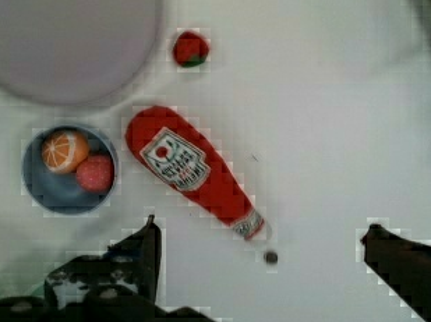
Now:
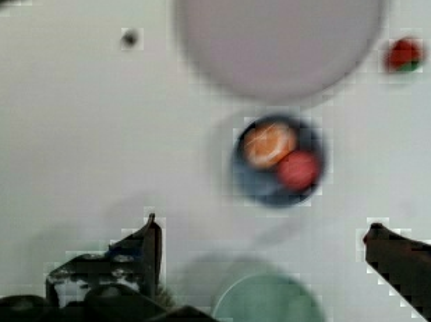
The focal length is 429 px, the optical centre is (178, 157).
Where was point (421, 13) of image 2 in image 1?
out of view
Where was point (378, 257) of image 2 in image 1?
on the gripper
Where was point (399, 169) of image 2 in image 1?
out of view
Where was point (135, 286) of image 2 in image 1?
on the gripper
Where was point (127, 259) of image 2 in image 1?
on the gripper
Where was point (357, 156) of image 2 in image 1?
out of view
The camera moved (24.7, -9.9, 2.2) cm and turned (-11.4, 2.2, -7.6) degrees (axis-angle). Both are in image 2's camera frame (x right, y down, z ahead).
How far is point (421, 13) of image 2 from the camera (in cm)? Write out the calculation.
Match in image 1: out of view, so can't triangulate
Estimated depth ≈ 49.8 cm
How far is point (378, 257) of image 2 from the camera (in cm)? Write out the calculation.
Match in image 1: it moves with the camera, so can't triangulate
Estimated depth ≈ 15.5 cm
